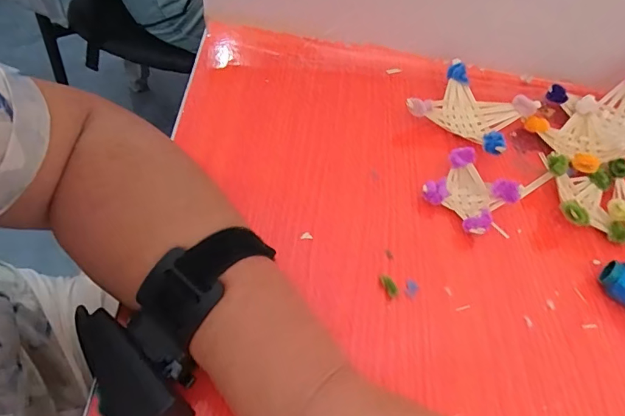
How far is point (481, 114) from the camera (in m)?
0.377
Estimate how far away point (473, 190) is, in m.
0.323
